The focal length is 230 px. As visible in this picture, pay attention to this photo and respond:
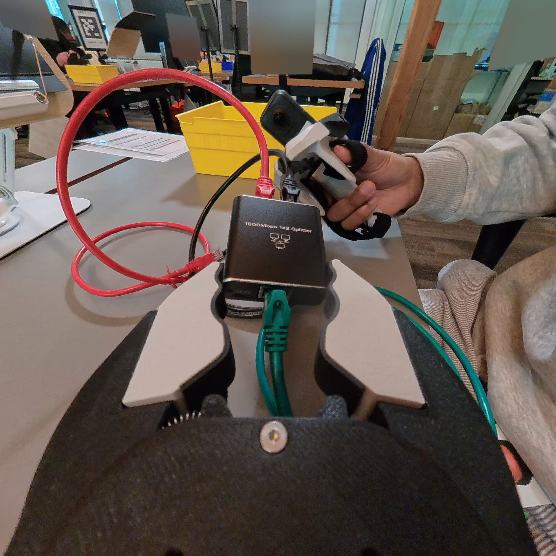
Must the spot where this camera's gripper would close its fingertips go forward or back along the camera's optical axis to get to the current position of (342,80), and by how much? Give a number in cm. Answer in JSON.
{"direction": "forward", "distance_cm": 128.6}

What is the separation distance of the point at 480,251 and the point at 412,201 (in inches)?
11.35

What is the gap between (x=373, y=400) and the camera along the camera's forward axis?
0.06 m

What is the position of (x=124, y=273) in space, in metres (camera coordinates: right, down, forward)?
(-0.126, -0.003, 0.192)

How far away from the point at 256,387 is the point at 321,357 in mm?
123

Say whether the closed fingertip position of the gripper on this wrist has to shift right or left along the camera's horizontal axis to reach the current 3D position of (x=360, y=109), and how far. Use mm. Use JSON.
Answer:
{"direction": "right", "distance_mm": 594}

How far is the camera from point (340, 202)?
0.25 m

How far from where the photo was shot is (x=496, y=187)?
0.27 m

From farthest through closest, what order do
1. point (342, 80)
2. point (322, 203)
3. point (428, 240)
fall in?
1. point (428, 240)
2. point (342, 80)
3. point (322, 203)

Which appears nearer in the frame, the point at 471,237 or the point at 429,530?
the point at 429,530

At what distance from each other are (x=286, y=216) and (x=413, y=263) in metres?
1.55

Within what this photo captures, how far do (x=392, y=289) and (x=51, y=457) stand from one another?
0.27m

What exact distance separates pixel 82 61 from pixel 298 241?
3.10m

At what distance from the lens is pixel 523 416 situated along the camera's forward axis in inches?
8.00

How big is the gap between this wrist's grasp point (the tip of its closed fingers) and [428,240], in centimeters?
183.6

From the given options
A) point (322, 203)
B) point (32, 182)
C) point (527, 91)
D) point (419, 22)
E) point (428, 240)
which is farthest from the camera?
point (527, 91)

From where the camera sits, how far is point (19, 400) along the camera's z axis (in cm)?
16.7

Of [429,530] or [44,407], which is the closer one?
[429,530]

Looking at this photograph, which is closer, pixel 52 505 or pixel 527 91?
pixel 52 505

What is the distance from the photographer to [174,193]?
422mm

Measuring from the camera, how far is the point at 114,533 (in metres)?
0.04

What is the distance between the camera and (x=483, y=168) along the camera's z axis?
269 millimetres

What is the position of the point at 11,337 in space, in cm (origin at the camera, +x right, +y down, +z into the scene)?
(-23.2, 5.2, 20.3)

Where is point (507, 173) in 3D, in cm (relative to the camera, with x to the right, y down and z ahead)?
(26.5, -12.1, 27.0)

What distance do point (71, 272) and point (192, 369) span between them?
0.27 m

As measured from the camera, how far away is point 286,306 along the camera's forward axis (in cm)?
10.7

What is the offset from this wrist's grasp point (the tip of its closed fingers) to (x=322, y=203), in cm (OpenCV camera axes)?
(4.9, -7.1, 10.7)
